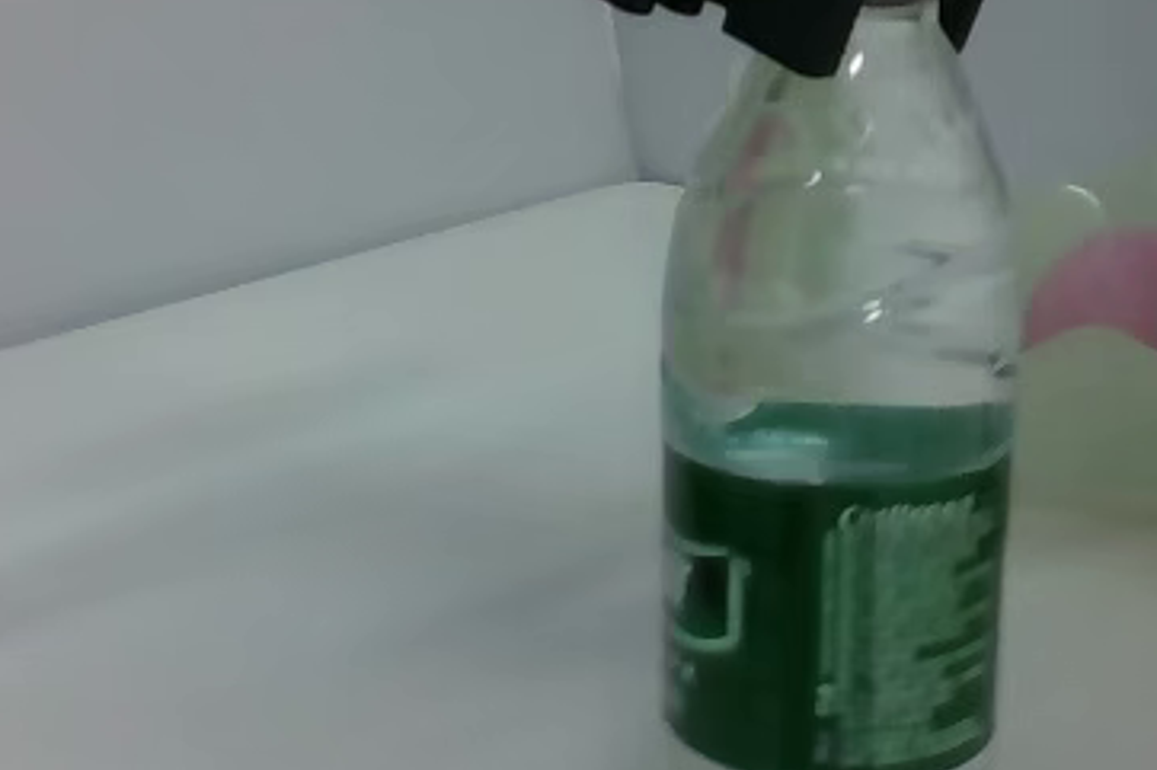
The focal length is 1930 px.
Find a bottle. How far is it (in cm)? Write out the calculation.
Position in the image: (838, 273)
Edge pixels: (665, 392), (1010, 404)
Span in pixels = √((1010 − 665)² + (404 − 392)²) = 345 px
Physical span ≈ 5.7 cm
Distance from the camera = focal length × physical span ÷ span in pixels = 1930 × 5.7 ÷ 345 = 31.9 cm
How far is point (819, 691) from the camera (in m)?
0.33
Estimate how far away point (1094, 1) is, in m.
0.71
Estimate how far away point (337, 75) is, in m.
0.94
